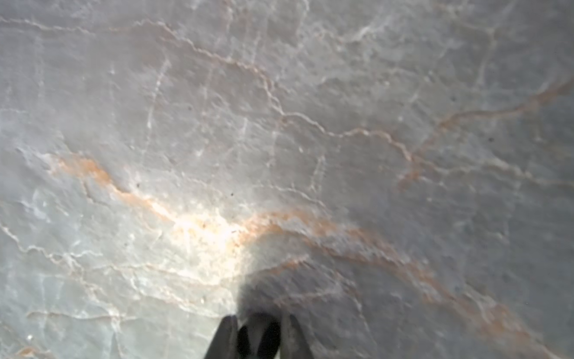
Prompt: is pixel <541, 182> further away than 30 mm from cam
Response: yes

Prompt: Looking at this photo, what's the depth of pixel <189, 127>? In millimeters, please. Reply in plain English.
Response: Roughly 91 mm from the viewpoint.

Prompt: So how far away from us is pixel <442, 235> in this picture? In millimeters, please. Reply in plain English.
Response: That's 88 mm.

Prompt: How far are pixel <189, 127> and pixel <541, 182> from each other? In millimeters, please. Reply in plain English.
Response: I'd say 98 mm.

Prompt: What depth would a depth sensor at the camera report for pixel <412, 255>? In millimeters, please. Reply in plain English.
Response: Pixel <412, 255> sits about 90 mm away.

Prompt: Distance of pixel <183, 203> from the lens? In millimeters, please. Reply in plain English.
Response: Close to 96 mm.

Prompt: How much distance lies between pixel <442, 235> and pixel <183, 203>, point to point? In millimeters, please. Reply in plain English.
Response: Roughly 79 mm in a straight line.

